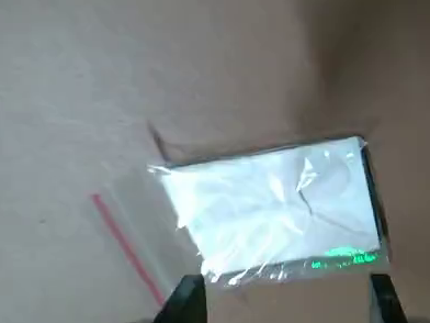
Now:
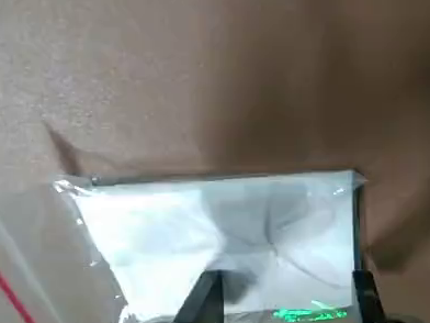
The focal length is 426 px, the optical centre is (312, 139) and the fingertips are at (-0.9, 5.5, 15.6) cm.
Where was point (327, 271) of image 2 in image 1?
[352, 221]
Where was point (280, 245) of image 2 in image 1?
[312, 203]
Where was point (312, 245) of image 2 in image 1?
[337, 200]
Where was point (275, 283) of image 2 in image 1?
[312, 236]
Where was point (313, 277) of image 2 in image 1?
[341, 227]
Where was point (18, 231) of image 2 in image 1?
[129, 205]
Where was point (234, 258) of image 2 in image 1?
[278, 216]
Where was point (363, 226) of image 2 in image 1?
[375, 181]
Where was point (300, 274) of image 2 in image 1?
[330, 227]
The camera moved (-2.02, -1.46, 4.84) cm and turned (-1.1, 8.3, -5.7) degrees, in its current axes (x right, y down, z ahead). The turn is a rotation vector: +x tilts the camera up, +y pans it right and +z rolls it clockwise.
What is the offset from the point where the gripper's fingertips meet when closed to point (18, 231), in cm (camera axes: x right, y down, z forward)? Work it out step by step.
Match in image 1: (129, 205)
Lens distortion: small
With the camera's turn undone = (129, 205) rotated by (1.1, -8.3, 5.7) degrees = (45, 178)
Parallax in y = 178 - 231 = -53 px
Pixels from centre = 178 - 139 = 39 px
Depth = (focal length · move down - pixels from centre · move ahead) / parallax = (426 · (-1.46) - 39 · 4.84) / (-53) = (-621.96 - 188.76) / (-53) = -810.72 / (-53) = 15.3 cm
Right of the camera = (x - centre x) · depth / focal length = (18 - 312) · 15.3 / 426 = -10.6 cm
Down from the camera = (y - centre y) · depth / focal length = (231 - 139) · 15.3 / 426 = 3.3 cm
From the fingertips = (right, down, depth) - fingertips = (-10.6, 3.3, 15.3) - (-0.9, 5.5, 15.6) = (-9.7, -2.2, -0.3) cm
Between the fingers? no
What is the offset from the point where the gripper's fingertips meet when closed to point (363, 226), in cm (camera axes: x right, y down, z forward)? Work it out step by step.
Match in image 1: (375, 181)
Lens distortion: small
With the camera's turn undone = (375, 181) rotated by (1.1, -8.3, 5.7) degrees = (309, 175)
Parallax in x = 309 - 363 = -54 px
Pixels from centre = 309 - 312 = -3 px
Depth = (focal length · move right - pixels from centre · move ahead) / parallax = (426 · (-2.02) - (-3) · 4.84) / (-54) = (-860.52 - (-14.52)) / (-54) = -846 / (-54) = 15.7 cm
Right of the camera = (x - centre x) · depth / focal length = (363 - 312) · 15.7 / 426 = 1.9 cm
Down from the camera = (y - centre y) · depth / focal length = (226 - 139) · 15.7 / 426 = 3.2 cm
From the fingertips = (right, down, depth) - fingertips = (1.9, 3.2, 15.7) - (-0.9, 5.5, 15.6) = (2.8, -2.3, 0.1) cm
Between the fingers? no
